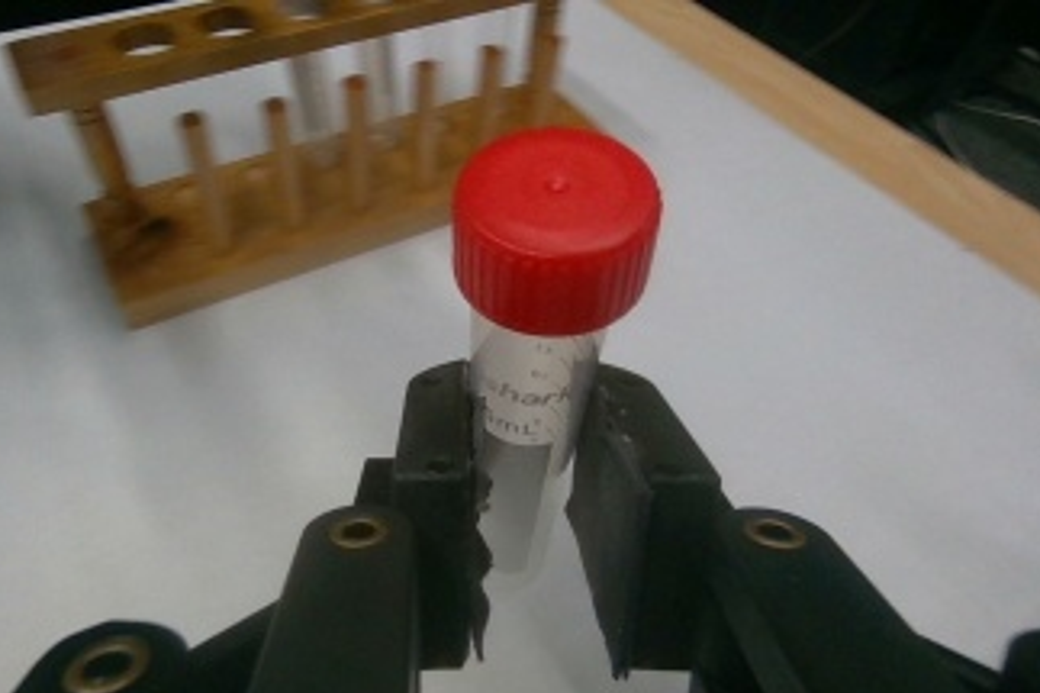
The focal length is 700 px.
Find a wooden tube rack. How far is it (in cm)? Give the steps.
Position in the image: (214, 233)
Edges: (99, 177), (554, 37)
Size in pixels = sqrt((554 - 99)^2 + (177 - 37)^2) = 476 px
Physical size ≈ 19.2 cm
Distance from the camera = focal length * physical size / size in pixels = 700 * 19.2 / 476 = 28.2 cm
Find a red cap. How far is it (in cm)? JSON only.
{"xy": [555, 198], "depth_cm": 6.5}
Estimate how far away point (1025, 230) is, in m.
0.371
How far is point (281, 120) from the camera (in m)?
0.248
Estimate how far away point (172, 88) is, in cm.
37.7
